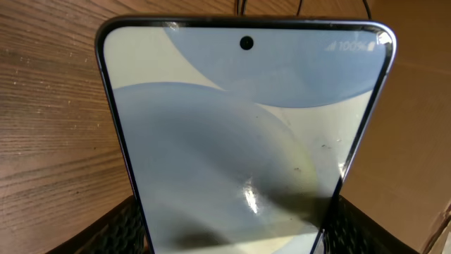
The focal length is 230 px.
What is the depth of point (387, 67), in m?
0.061
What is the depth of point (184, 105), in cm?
6.7
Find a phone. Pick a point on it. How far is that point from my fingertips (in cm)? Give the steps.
Where the fingertips would meet: pixel (223, 208), depth: about 9.5 cm
Phone: pixel (242, 94), depth: about 6.5 cm
Ahead = object depth - fingertip depth = 6.5 - 9.5 = -3.0 cm
Right of the fingertips: about 0.5 cm
Down from the fingertips: about -4.3 cm
Straight-line distance = sqrt(ahead^2 + right^2 + down^2) = sqrt((-3.0)^2 + 0.5^2 + (-4.3)^2) = 5.3 cm
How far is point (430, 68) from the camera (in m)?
0.697
